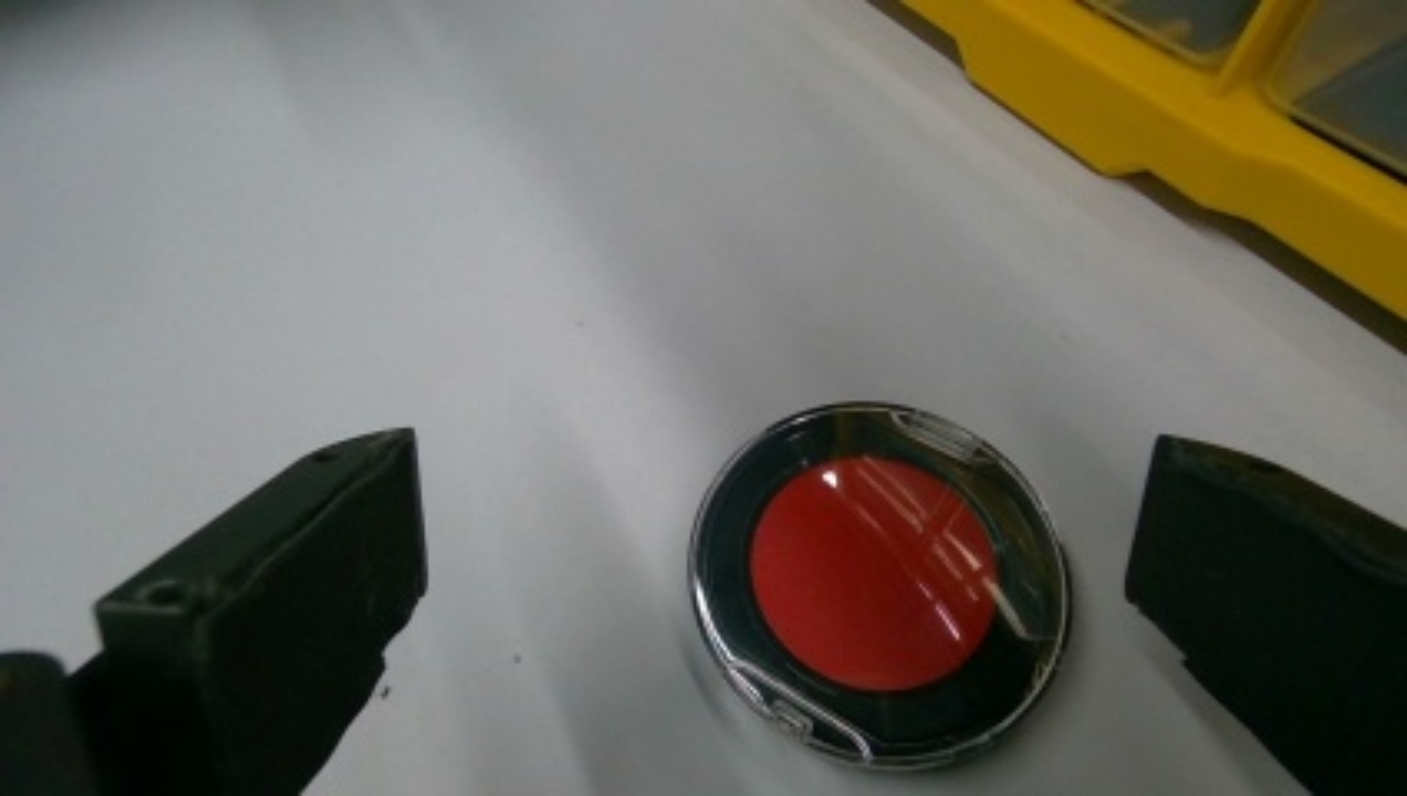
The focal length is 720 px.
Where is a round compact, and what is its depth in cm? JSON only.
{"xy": [881, 578], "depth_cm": 11.9}
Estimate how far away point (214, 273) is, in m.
0.182
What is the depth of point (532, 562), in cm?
13.2
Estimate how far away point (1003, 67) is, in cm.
18.7
